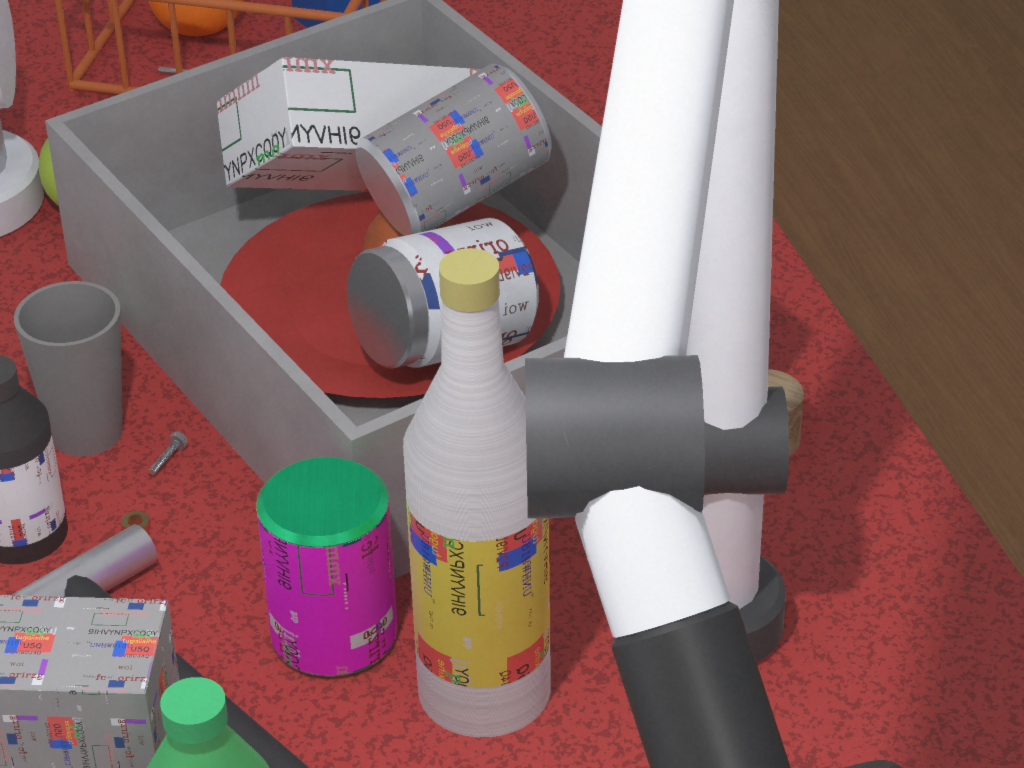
Seen from the camera, the bolt located at (174,445) lies at a depth of 5 ft.
The depth of the can located at (454,150) is 5 ft.
Of the two, the box located at (317,119) and the point at (558,78), the farther is the point at (558,78).
